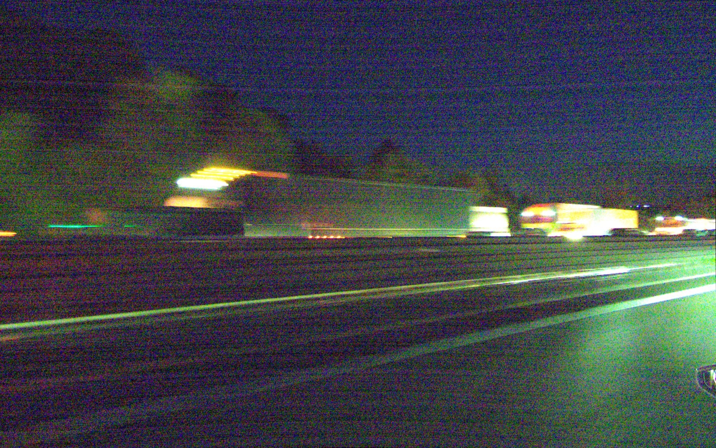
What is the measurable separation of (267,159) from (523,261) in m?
24.3

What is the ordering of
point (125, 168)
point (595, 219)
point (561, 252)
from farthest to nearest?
point (595, 219)
point (125, 168)
point (561, 252)

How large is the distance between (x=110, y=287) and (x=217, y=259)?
1.12 m

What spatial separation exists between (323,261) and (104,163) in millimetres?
27321

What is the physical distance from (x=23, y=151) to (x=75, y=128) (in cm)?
4506

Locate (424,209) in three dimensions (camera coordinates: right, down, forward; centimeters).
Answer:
(372, -97, 2133)

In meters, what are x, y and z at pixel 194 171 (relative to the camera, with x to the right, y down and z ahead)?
(-13.08, -4.18, 28.92)

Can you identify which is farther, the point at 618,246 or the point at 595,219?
the point at 595,219

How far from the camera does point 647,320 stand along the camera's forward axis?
596 cm

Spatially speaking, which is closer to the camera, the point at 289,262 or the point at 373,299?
the point at 289,262

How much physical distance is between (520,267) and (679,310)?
2.75 m

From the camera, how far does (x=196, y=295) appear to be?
449 centimetres

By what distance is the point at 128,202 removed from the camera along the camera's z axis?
25.6 metres

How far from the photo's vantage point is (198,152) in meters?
27.5

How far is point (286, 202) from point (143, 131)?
551 inches

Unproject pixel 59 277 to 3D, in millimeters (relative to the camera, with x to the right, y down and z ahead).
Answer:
(-3049, 497, 3716)

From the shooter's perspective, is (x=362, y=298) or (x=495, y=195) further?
(x=495, y=195)

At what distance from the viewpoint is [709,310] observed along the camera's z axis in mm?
6785

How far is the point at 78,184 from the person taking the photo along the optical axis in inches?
958

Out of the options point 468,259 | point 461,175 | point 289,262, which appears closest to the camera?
point 289,262

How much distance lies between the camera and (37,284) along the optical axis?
12.0 ft

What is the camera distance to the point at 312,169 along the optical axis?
35483mm

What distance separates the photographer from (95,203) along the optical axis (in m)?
24.6
